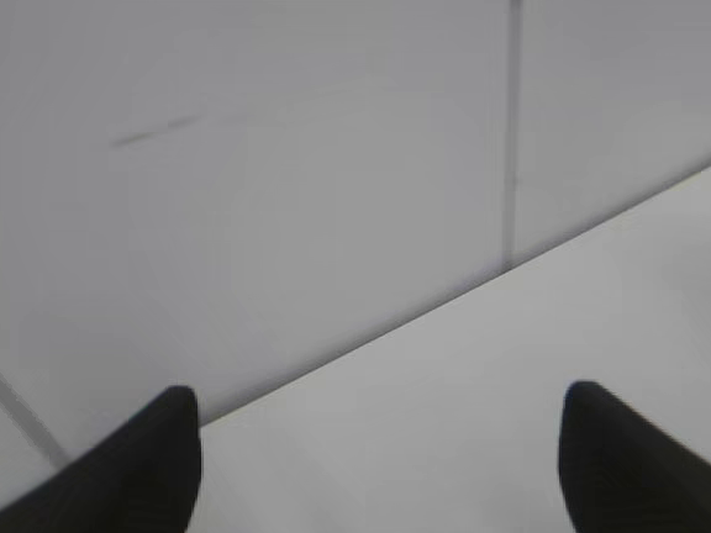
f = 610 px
measured depth of pixel (659, 202) - 0.619m
depth to pixel (388, 0) - 0.366m
pixel (105, 491) depth - 0.084m
